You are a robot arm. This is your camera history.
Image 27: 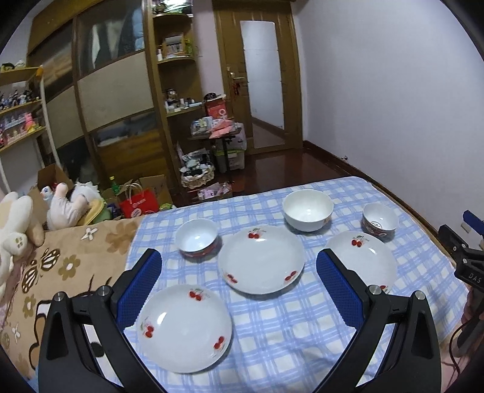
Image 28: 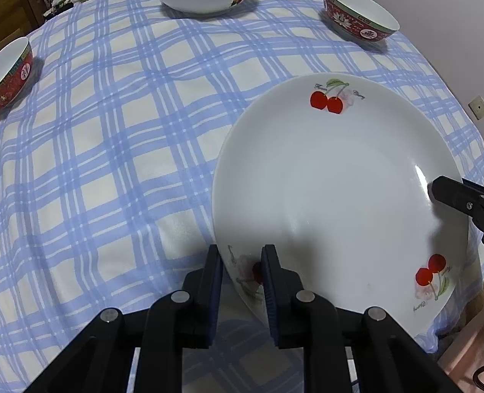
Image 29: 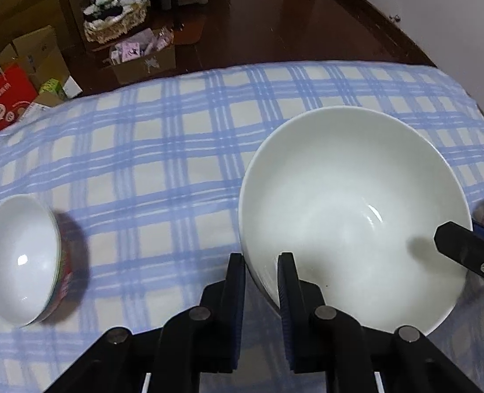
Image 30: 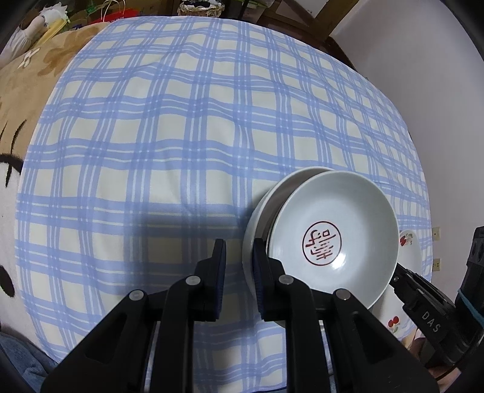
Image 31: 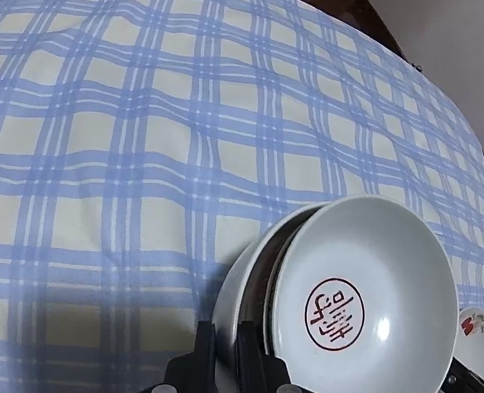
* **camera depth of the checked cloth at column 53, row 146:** 6 inches
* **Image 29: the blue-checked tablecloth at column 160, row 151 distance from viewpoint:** 9 inches
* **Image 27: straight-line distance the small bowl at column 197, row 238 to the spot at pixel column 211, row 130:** 37 inches
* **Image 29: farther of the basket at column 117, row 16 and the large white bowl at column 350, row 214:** the basket
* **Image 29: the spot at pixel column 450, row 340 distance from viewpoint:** 6 inches
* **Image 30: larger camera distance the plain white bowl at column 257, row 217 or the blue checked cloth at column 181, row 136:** the blue checked cloth
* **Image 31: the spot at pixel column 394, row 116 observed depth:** 13 inches
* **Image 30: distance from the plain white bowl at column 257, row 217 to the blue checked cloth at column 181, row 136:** 4 inches
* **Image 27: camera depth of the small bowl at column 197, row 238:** 18 inches
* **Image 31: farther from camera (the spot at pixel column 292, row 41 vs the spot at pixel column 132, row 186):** the spot at pixel column 292, row 41
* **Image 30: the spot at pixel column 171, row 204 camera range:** 6 inches
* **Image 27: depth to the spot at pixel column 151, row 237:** 19 inches
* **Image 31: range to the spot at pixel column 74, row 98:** 7 inches
